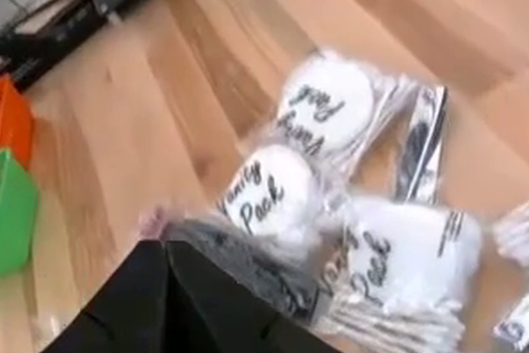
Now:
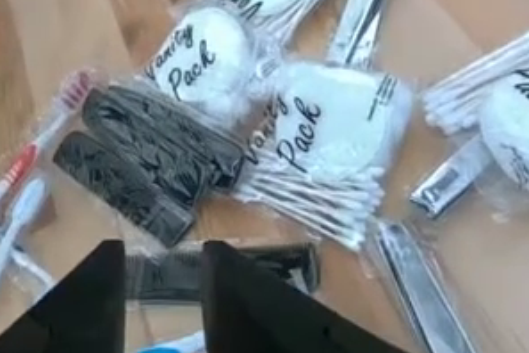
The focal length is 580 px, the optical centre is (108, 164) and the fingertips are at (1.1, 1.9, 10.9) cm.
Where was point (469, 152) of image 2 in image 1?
out of view
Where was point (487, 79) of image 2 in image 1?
out of view
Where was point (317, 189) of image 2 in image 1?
[396, 323]
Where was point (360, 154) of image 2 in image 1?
[435, 288]
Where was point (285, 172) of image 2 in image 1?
[362, 304]
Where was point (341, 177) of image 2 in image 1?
[418, 311]
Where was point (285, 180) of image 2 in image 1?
[363, 313]
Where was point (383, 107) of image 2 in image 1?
[452, 243]
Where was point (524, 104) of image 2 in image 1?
out of view
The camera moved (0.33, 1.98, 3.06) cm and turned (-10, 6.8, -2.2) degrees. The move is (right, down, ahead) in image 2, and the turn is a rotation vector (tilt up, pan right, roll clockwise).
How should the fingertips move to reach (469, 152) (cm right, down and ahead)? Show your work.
Same point in image 1: out of view, so can't triangulate
Depth by eye ≈ 25.9 cm
Right of the camera ≈ 16.3 cm
Down from the camera ≈ -0.5 cm
From the fingertips = (right, down, depth) - fingertips = (16.3, -0.5, 25.9) - (1.1, 1.9, 10.9) = (15.2, -2.4, 15.0) cm
Would the fingertips close on that exact spot? no
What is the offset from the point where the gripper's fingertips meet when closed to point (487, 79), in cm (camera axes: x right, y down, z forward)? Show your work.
Same point in image 1: out of view, so can't triangulate
Depth by eye ≈ 26.6 cm
Right of the camera ≈ 17.5 cm
Down from the camera ≈ -4.0 cm
From the fingertips = (right, down, depth) - fingertips = (17.5, -4.0, 26.6) - (1.1, 1.9, 10.9) = (16.4, -5.9, 15.7) cm
Would the fingertips close on that exact spot? no
